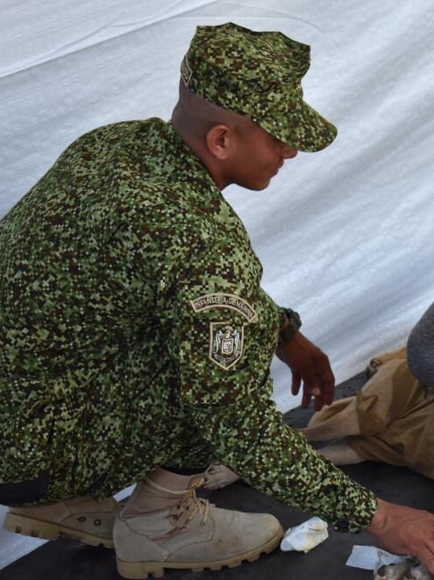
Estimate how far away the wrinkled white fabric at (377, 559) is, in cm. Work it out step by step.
Edge pixels: (351, 551), (400, 561)
Physical size ≈ 13.2 cm
Size in the image = √((400 − 351)² + (561 − 551)²) = 50 px
Focal length ≈ 1000 px
Depth = focal length × physical size / size in the image = 1000 × 13.2 / 50 = 264.0 cm
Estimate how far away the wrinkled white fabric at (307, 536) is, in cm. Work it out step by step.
Edge pixels: (280, 549), (327, 525)
Physical size ≈ 14.3 cm
Size in the image = √((327 − 280)² + (549 − 525)²) = 53 px
Depth = focal length × physical size / size in the image = 1000 × 14.3 / 53 = 269.8 cm
